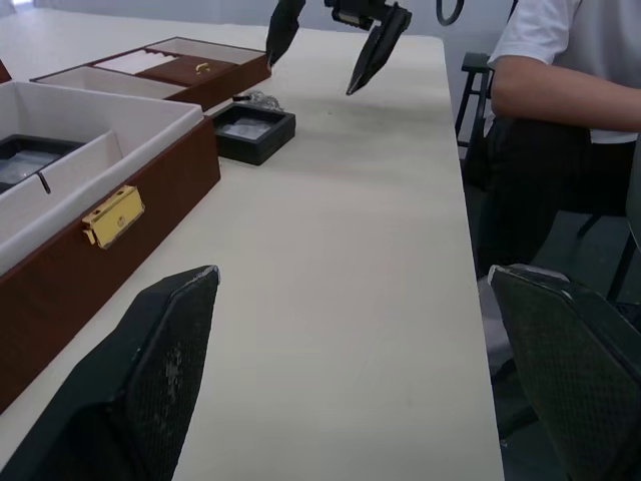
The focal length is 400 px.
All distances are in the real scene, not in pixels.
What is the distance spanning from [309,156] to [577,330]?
29.2cm

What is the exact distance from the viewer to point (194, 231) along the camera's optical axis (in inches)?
10.14

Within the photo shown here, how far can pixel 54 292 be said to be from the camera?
0.570ft

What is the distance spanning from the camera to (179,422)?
0.07 meters

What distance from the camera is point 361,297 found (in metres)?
0.22

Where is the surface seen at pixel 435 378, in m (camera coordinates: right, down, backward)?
(0.053, 0.063, -0.180)

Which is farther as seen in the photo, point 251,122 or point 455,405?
point 251,122

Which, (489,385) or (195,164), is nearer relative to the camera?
(489,385)

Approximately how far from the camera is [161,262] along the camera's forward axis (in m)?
0.23

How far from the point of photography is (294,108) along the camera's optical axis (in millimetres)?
422

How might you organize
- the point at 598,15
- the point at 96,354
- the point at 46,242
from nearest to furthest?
the point at 96,354
the point at 46,242
the point at 598,15

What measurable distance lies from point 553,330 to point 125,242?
20.5 centimetres

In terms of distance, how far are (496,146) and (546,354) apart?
31.37 inches

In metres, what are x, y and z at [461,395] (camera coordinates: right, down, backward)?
(0.063, 0.069, -0.174)

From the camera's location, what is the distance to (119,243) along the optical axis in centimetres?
20.8

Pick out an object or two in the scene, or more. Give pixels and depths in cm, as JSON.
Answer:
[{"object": "person", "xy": [562, 60], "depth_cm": 68.9}]

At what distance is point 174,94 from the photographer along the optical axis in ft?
1.20

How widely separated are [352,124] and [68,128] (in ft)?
0.81
